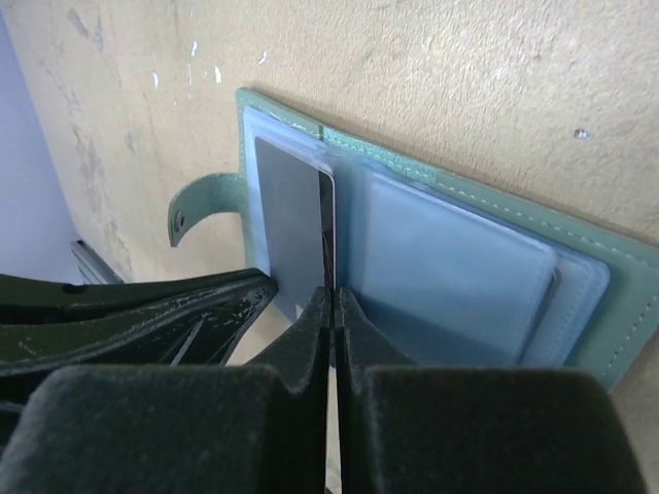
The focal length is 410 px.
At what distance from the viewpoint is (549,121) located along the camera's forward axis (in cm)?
9.0

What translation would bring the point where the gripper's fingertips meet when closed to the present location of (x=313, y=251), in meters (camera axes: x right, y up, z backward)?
(-0.008, 0.016, -0.008)

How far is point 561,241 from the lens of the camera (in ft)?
0.31

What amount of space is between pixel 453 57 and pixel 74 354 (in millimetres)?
149

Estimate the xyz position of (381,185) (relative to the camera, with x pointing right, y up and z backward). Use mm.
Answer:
(14, 20, -123)

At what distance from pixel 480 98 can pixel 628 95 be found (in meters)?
0.03

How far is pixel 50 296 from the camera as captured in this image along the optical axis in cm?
15.3

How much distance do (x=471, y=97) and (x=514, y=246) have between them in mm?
39

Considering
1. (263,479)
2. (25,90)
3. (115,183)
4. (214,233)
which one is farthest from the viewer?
(25,90)

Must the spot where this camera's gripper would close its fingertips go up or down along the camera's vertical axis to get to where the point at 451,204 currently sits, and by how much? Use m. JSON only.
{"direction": "up", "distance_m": 0.029}

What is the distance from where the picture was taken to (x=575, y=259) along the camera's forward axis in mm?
90

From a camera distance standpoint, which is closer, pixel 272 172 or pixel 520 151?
pixel 520 151

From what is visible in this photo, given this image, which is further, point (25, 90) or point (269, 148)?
point (25, 90)

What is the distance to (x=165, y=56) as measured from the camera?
21.2 centimetres

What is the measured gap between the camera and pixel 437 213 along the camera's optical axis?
4.40 inches

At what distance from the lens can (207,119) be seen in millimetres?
201

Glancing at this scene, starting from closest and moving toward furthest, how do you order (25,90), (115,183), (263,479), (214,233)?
(263,479)
(214,233)
(115,183)
(25,90)

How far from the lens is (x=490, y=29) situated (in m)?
0.09

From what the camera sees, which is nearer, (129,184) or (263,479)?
(263,479)

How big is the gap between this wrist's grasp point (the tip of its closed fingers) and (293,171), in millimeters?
48

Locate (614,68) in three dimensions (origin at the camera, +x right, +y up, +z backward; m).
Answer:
(0.055, 0.036, -0.079)

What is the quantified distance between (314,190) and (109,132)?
261 millimetres

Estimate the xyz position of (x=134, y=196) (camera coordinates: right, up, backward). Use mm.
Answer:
(-167, 47, -332)

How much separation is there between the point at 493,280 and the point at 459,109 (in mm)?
45

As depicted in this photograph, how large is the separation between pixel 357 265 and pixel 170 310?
0.08 meters

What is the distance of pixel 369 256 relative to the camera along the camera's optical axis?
13.7 cm

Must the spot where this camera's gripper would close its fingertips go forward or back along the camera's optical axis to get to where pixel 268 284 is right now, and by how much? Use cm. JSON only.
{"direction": "forward", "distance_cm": 4.0}
